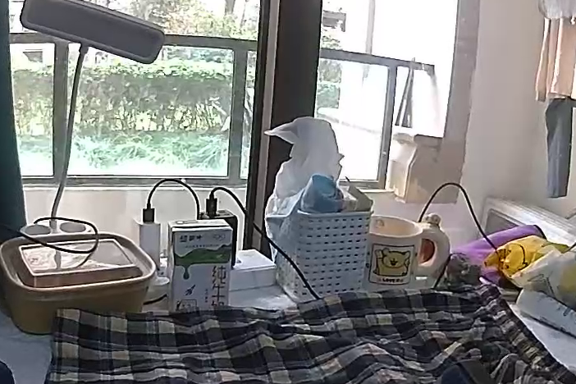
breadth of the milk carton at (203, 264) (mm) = 64
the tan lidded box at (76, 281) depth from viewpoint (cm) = 49.1
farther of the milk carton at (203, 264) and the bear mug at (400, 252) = bear mug
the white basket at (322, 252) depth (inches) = 22.9
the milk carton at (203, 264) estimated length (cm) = 9.9
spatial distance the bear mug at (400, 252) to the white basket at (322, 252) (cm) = 13.0
